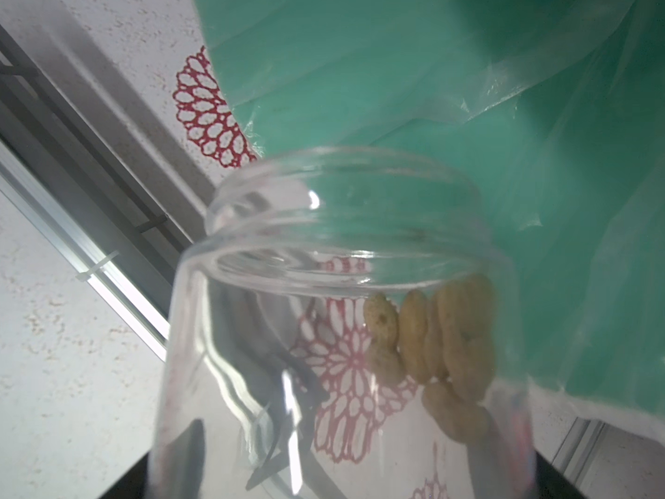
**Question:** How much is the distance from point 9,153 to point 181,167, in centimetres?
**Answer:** 15.4 cm

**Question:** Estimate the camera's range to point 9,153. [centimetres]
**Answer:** 33.1 cm

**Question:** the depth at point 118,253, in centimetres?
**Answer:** 34.5 cm

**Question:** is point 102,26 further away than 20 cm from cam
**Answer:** yep

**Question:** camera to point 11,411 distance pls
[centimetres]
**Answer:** 33.8 cm

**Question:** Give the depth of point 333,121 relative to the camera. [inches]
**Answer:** 7.2 in

